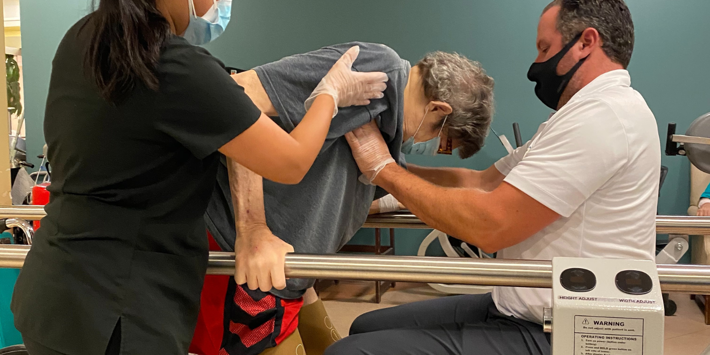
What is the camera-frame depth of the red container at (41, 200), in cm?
248.4
